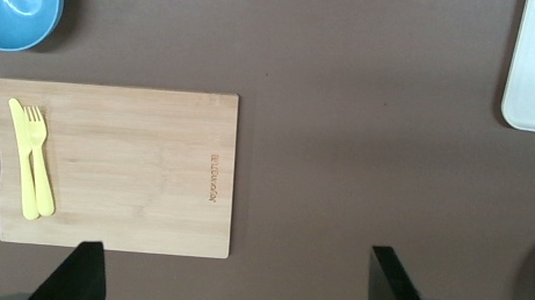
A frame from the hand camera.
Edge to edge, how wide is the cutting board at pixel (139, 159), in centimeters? Around 32.5 cm, I'd say.
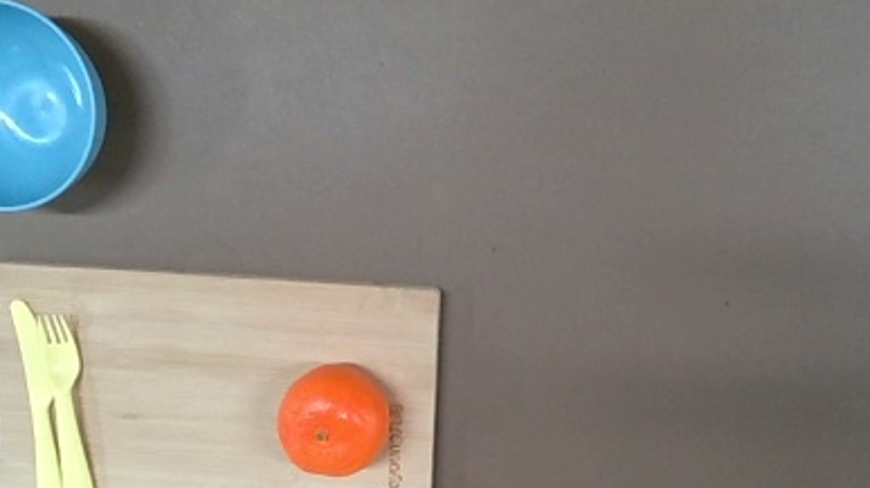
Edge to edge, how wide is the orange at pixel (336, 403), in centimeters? Around 7.2 cm, I'd say.
